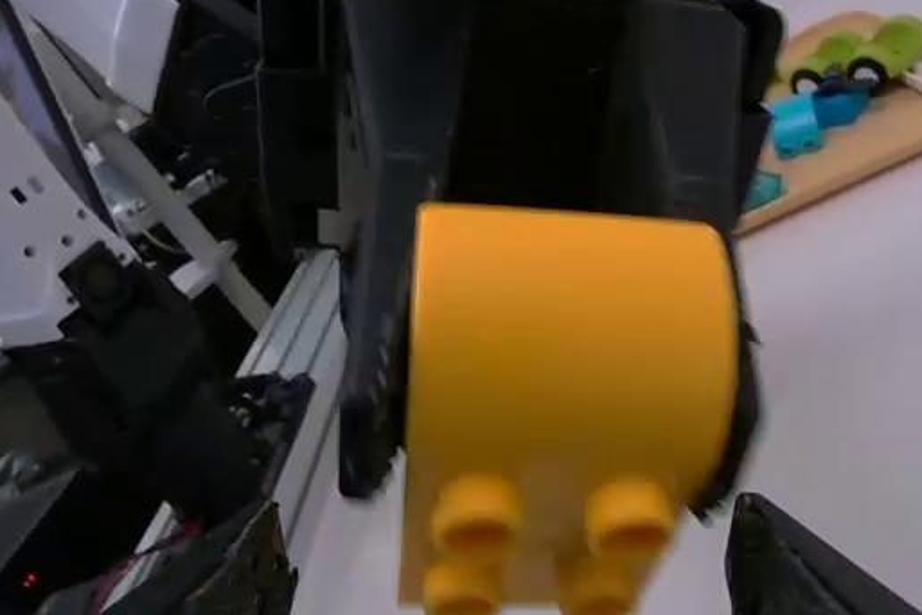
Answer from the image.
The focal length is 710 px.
In this image, is the yellow block located at <576, 337> narrower than 6 centimetres? True or false?
True.
What's the depth of the yellow block located at <576, 337> in this frame? Roughly is fine. Say it as you would aloud.
Seven centimetres.
